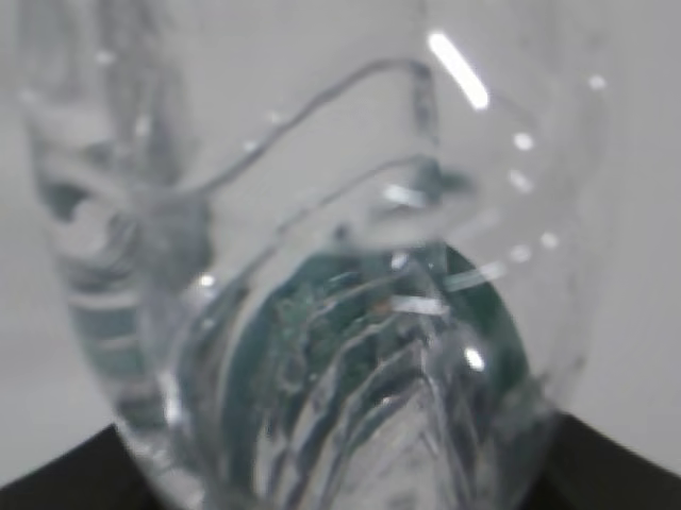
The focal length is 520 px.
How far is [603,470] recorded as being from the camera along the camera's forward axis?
66mm

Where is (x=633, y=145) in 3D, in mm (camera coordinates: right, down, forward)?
(183, -57, 332)

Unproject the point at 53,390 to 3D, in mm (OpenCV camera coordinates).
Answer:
(-146, 78, 266)

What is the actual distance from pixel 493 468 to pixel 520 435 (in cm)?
1.1

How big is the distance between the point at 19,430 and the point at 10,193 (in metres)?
0.114

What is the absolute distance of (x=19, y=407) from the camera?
251 millimetres

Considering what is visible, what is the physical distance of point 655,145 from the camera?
0.332 m

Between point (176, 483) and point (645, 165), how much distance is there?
1.129 feet

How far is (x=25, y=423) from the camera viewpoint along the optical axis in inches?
10.02

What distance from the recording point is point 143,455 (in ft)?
0.237

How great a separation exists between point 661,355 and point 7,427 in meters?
0.369

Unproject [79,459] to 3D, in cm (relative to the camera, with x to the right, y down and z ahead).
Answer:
(-3.5, 3.0, 7.0)

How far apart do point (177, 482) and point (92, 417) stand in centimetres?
25.1

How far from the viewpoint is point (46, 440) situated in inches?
10.51

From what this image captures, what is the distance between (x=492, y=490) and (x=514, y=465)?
0.045 feet

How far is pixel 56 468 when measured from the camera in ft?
0.223

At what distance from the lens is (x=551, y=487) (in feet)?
0.205

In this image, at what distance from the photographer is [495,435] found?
0.280 ft
